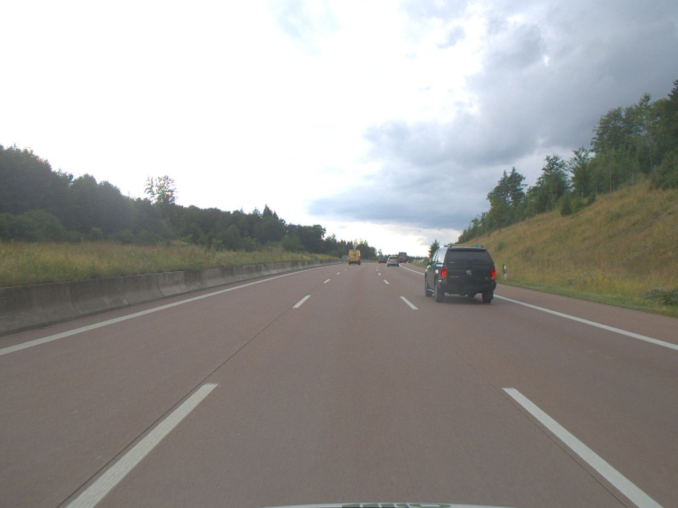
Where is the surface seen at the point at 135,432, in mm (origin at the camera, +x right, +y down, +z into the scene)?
(-1742, 1453, 5923)

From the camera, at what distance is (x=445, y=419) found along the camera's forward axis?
637 centimetres

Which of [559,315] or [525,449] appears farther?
[559,315]

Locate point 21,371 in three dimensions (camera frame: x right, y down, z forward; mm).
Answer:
(-4035, 1429, 8836)

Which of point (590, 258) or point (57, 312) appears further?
point (590, 258)

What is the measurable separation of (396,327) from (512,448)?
9.03 meters

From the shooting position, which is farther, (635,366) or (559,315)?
(559,315)

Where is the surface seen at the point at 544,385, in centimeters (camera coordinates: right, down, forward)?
(245, 149, 808)

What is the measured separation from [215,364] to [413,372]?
2.71 meters

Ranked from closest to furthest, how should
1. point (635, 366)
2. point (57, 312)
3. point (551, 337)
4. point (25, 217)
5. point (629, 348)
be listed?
point (635, 366) → point (629, 348) → point (551, 337) → point (57, 312) → point (25, 217)

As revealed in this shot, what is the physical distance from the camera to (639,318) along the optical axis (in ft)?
55.6

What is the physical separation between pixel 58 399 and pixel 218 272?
2571 centimetres

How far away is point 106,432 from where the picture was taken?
19.3 feet

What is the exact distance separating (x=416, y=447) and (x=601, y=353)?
6.44 m

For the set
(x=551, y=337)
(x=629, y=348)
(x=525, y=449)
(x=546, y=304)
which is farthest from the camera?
(x=546, y=304)

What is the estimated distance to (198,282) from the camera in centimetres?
2851

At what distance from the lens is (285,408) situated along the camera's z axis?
6.79 metres

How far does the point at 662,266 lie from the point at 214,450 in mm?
30311

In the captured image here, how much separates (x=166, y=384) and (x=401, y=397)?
2746mm

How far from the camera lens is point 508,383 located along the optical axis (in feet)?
26.8

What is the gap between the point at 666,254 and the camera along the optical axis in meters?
32.3

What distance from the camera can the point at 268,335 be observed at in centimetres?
1288

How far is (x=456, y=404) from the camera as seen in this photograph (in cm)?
703
